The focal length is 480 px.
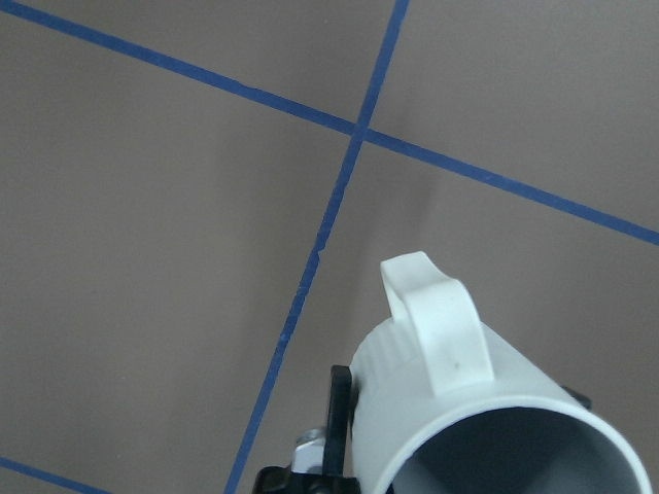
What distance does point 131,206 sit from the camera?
394 millimetres

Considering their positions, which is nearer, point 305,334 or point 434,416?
point 434,416

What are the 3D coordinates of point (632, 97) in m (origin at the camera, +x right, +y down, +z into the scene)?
(0.232, -0.117, 0.366)

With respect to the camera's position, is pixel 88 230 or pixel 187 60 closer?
pixel 187 60

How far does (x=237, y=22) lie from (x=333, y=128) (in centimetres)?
10.7

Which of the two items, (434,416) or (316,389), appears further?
(316,389)

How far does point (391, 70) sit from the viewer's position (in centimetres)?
36.7

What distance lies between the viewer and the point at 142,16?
0.364m

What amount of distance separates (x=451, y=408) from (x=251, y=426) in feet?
1.099

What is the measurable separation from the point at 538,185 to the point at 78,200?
373mm

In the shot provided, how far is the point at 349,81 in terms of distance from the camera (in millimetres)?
369

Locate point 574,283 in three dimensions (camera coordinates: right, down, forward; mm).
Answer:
(202, 28, 397)

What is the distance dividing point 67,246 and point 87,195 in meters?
0.048

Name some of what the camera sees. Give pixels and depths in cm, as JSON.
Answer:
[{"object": "cup", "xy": [464, 412], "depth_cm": 13.3}]

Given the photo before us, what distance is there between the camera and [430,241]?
0.393m

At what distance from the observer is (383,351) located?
181mm

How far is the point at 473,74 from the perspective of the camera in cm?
36.6

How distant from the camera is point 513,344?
0.410 m
